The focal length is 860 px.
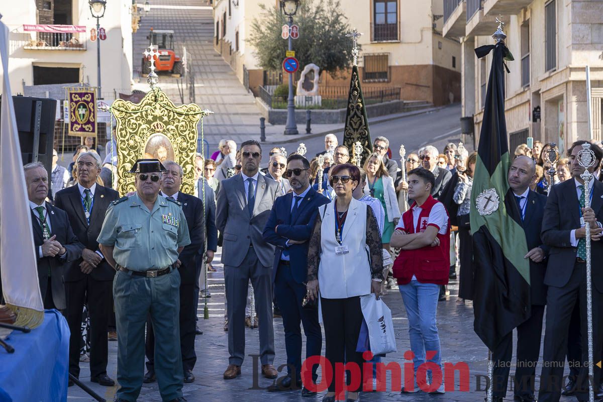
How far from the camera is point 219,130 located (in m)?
37.8

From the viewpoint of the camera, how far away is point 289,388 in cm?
759

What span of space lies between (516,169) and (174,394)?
132 inches

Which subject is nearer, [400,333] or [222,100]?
[400,333]

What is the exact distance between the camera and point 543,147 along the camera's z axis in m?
13.5

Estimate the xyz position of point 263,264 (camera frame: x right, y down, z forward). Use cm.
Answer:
(-37, 61, 829)

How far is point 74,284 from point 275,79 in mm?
38902

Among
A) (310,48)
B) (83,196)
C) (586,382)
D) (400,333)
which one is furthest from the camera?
(310,48)

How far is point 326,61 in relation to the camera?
41906mm

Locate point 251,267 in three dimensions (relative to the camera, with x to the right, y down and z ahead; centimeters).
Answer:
(-48, 65, 835)

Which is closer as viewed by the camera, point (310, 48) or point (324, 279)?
point (324, 279)

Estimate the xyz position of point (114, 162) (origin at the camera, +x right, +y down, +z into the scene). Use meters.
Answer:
(-2.34, -0.48, 10.79)

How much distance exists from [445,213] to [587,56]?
1238cm

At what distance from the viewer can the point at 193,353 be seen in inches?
320

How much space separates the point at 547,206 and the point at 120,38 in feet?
116

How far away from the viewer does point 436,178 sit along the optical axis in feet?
40.5

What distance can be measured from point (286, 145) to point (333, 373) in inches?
1055

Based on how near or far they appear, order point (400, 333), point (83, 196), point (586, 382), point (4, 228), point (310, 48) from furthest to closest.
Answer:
1. point (310, 48)
2. point (400, 333)
3. point (83, 196)
4. point (586, 382)
5. point (4, 228)

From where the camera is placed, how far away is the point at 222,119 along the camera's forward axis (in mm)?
40781

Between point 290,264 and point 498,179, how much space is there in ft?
6.45

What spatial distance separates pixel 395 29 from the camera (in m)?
47.1

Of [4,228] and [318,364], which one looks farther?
[318,364]

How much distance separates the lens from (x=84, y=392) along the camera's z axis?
7562 millimetres
